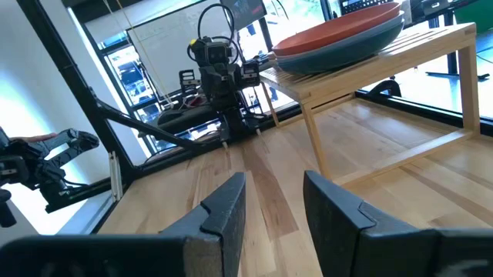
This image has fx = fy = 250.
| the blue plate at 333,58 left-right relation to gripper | right |
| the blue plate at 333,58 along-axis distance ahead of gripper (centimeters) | 24.8 |
